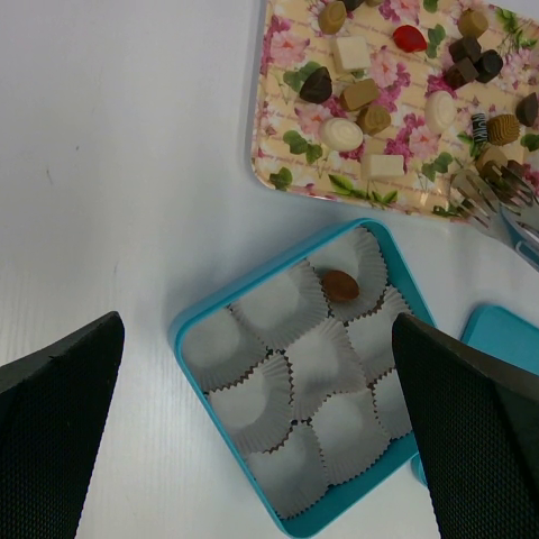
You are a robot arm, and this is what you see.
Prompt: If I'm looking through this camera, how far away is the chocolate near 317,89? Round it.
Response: 14 inches.

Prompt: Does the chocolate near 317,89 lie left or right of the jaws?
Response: My answer: right.

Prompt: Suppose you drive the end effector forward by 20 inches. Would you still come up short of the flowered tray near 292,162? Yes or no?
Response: no

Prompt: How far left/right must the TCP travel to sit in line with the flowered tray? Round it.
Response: Maybe 1 inch to the right.

